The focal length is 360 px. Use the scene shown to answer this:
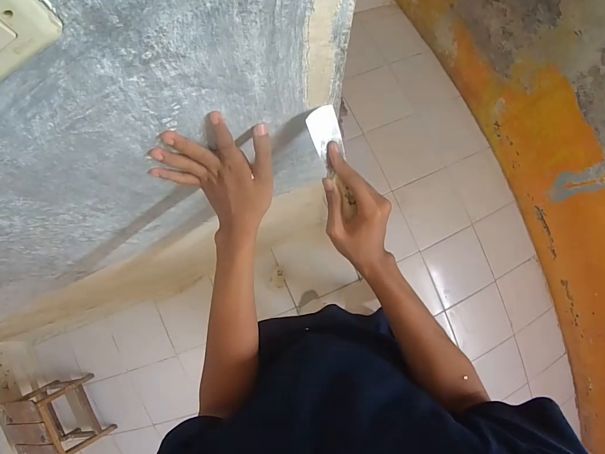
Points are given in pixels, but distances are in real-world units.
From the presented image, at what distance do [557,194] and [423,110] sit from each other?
2.636 ft

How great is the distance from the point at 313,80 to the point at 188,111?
12.5 centimetres

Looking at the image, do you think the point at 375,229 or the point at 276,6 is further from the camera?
the point at 375,229

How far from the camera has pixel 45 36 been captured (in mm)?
135

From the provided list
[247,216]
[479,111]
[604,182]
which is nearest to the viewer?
[247,216]

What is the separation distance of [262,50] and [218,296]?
0.978 feet

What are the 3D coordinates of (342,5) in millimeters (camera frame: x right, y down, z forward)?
(30, -164, 228)

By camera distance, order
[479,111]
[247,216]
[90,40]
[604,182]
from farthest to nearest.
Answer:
[479,111] > [604,182] > [247,216] > [90,40]

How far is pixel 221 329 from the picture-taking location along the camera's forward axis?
0.426 m

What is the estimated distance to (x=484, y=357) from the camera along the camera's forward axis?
5.260ft

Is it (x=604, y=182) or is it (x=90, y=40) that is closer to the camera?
(x=90, y=40)

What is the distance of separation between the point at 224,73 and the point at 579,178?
1498 millimetres

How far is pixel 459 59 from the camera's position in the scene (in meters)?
1.581

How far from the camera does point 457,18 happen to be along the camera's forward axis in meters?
1.412

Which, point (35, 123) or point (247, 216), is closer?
point (35, 123)

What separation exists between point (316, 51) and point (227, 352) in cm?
34.9

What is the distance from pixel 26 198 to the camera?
304 millimetres

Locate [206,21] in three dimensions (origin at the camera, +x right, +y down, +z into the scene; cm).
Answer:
(-6.2, -13.2, 19.8)

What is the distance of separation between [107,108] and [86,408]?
173.8 cm

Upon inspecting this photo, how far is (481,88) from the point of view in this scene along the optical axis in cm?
154.8

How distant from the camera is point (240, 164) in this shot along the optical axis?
404 mm

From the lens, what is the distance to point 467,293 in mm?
1625

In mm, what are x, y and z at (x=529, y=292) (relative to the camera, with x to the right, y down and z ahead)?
(1239, 367, 1648)
